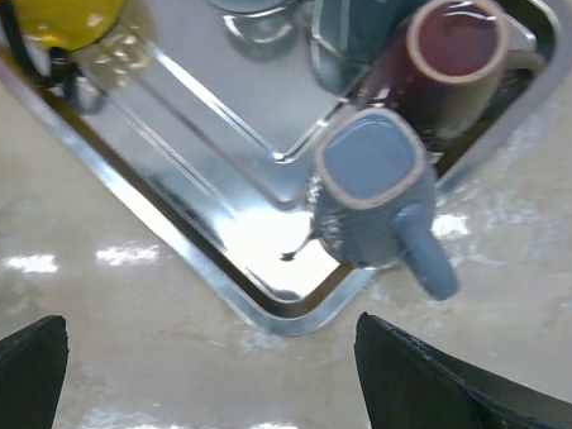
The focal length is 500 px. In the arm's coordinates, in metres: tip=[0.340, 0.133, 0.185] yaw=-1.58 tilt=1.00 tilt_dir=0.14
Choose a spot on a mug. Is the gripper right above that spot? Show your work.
Mug: pixel (441, 70)
Going straight down, the gripper lands at: (268, 323)
Error right in the image ≈ 0.086 m
Error up in the image ≈ 0.111 m
Image right, in the arm's axes = (cos(yaw), sin(yaw)) = (cos(-1.58), sin(-1.58)) = (-0.009, -1.000)
Image up, in the arm's axes = (-sin(yaw), cos(yaw)) = (1.000, -0.009)
Move = error right × image right + error up × image up = 0.086 × (-0.009, -1.000) + 0.111 × (1.000, -0.009) = (0.110, -0.087) m
Goal = tip + move = (0.340, 0.133) + (0.110, -0.087) = (0.450, 0.046) m
Length of the move = √(0.110² + (-0.087)²) = 0.140 m
Lined up (within 0.02 m)? 0.140 ≥ 0.02, so no
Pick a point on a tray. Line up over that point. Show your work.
Tray: pixel (201, 123)
Going straight down, the gripper lands at: (268, 323)
Error right in the image ≈ -0.042 m
Error up in the image ≈ 0.130 m
Image right, in the arm's axes = (cos(yaw), sin(yaw)) = (cos(-1.58), sin(-1.58)) = (-0.009, -1.000)
Image up, in the arm's axes = (-sin(yaw), cos(yaw)) = (1.000, -0.009)
Move = error right × image right + error up × image up = -0.042 × (-0.009, -1.000) + 0.130 × (1.000, -0.009) = (0.130, 0.041) m
Goal = tip + move = (0.340, 0.133) + (0.130, 0.041) = (0.470, 0.174) m
Length of the move = √(0.130² + 0.041²) = 0.136 m
Lined up before moving (within 0.02 m)? 0.136 ≥ 0.02, so no
